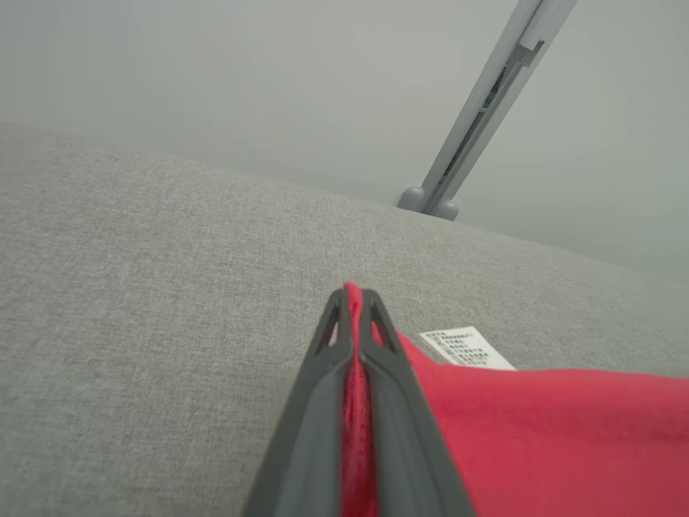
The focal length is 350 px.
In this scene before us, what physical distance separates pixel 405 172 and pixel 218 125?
1.017 feet

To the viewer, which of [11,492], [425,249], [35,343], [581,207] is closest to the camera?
[11,492]

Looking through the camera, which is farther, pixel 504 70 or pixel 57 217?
pixel 504 70

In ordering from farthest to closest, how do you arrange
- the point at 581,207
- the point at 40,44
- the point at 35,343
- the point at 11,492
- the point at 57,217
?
1. the point at 581,207
2. the point at 40,44
3. the point at 57,217
4. the point at 35,343
5. the point at 11,492

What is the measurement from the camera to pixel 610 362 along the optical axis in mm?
224

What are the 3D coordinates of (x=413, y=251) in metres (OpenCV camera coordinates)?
(0.052, -0.005, 0.263)

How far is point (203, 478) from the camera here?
116 mm

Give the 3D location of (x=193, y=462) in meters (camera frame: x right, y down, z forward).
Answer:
(-0.052, 0.070, 0.119)

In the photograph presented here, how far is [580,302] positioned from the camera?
0.904 feet

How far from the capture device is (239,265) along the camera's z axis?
196 mm

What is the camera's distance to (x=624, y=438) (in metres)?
0.171

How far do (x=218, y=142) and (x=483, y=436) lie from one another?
566mm

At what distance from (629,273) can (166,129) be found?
659 mm

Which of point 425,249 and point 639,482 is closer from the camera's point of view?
point 639,482

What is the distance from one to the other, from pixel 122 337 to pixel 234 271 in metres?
0.061

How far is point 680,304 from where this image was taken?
349 millimetres

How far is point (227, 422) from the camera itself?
131mm

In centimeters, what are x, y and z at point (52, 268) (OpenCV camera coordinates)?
(-13.2, 0.4, 16.2)

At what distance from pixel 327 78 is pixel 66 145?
36.2 cm

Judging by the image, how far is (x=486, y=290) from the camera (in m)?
0.247

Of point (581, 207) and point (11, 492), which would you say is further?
point (581, 207)

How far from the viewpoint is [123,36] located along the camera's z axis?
473mm

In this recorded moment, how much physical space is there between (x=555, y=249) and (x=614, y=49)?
338 mm
